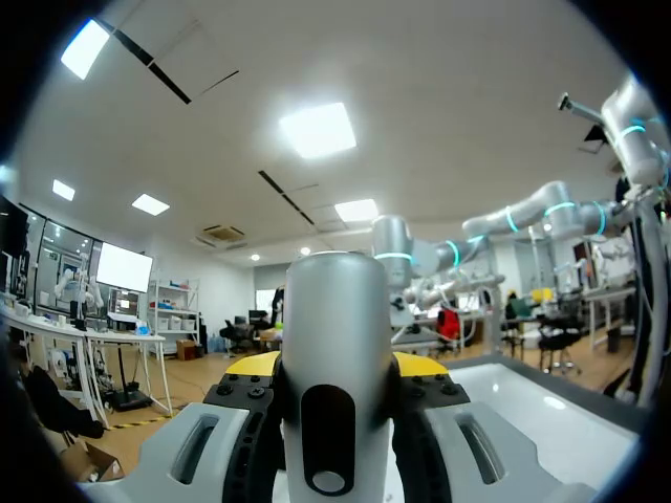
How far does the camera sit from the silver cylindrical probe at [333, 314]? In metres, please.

0.08 meters

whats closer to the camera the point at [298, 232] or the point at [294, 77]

the point at [294, 77]

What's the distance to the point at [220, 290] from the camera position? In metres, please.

4.95 meters

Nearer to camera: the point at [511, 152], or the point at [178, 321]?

the point at [511, 152]

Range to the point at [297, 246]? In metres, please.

4.87 meters

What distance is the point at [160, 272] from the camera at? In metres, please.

3.59 meters

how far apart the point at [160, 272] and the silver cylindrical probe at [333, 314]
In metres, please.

5.19 meters

